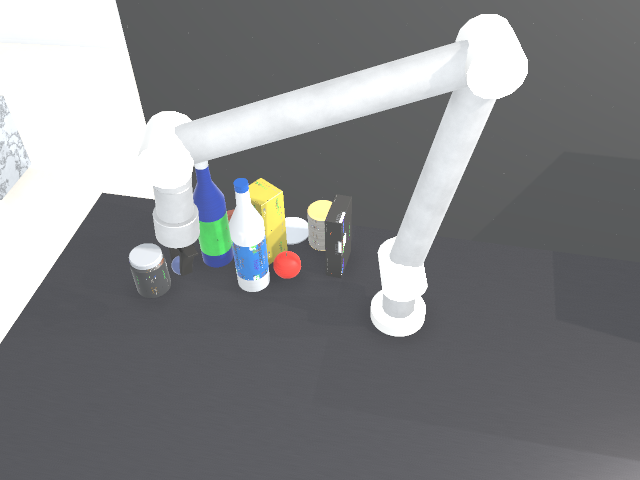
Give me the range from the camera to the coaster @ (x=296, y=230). 1.68 meters.
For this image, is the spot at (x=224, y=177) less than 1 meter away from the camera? Nope.
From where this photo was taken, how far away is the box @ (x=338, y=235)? 1.47 meters.
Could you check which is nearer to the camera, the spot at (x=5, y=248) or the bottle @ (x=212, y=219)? The bottle @ (x=212, y=219).
